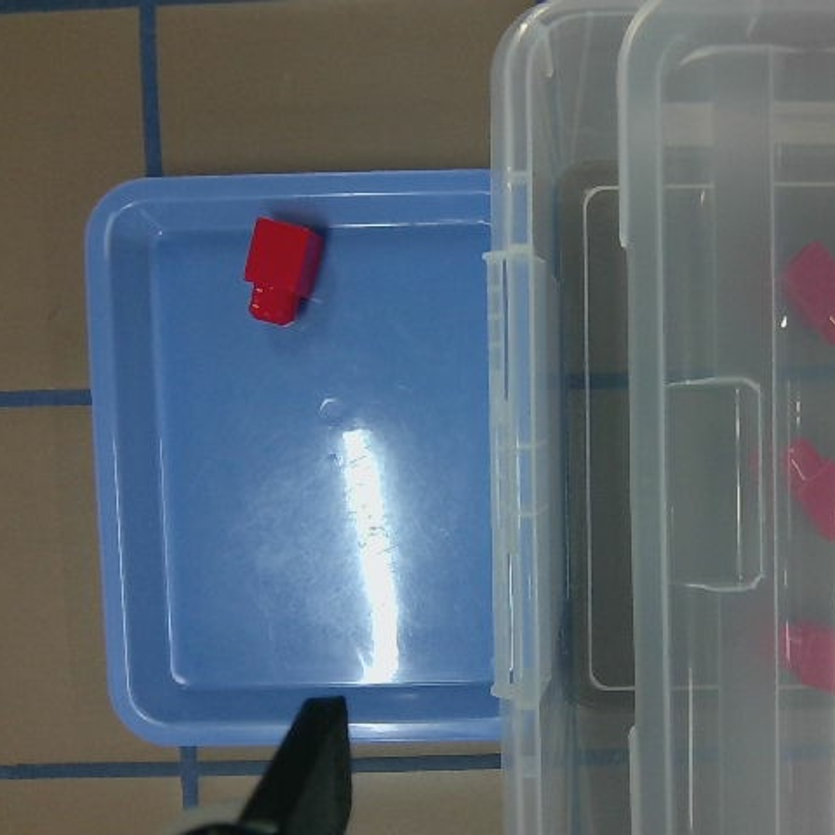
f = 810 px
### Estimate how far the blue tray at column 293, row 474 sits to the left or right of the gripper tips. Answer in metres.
left 0.160 metres

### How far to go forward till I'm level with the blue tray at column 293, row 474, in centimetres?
33.7 centimetres

